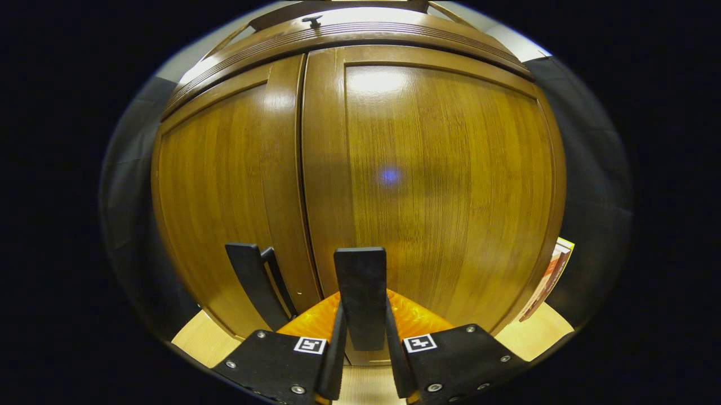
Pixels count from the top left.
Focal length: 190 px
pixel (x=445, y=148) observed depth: 13.0 centimetres
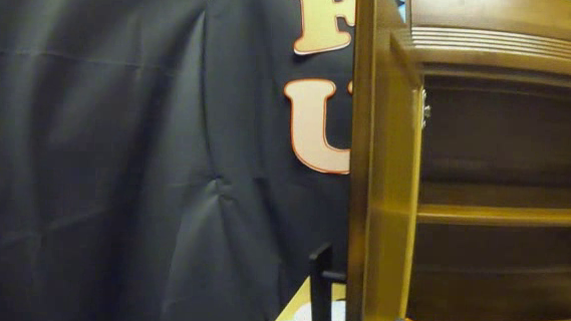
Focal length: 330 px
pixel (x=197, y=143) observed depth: 96.9 centimetres
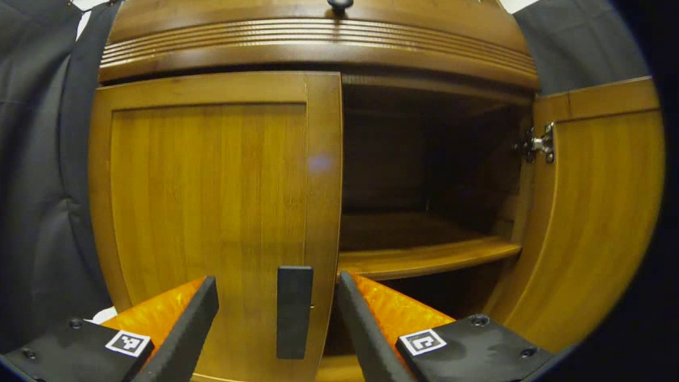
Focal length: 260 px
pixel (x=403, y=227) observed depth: 42.3 centimetres
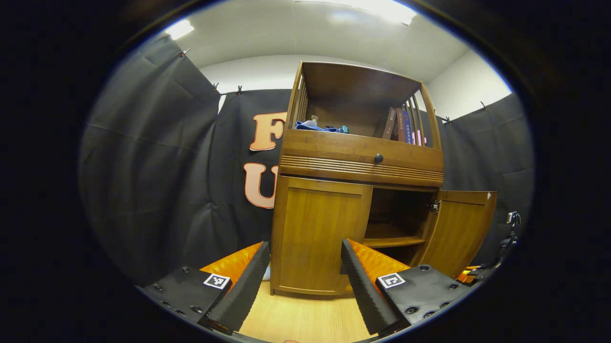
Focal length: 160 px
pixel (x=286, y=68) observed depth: 114.9 centimetres
